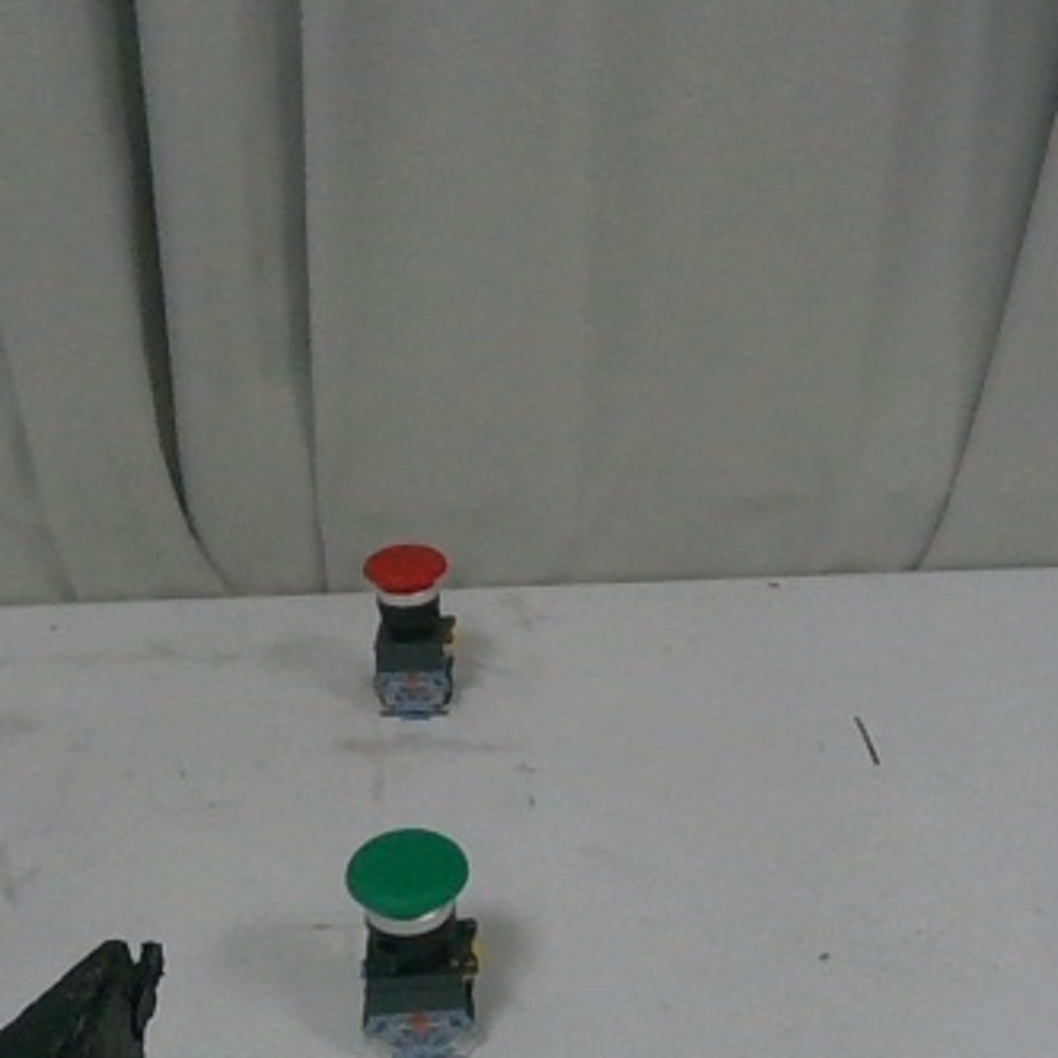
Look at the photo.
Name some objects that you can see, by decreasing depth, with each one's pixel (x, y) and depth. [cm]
1. red push button: [409, 568], 58.1 cm
2. green push button: [399, 877], 39.7 cm

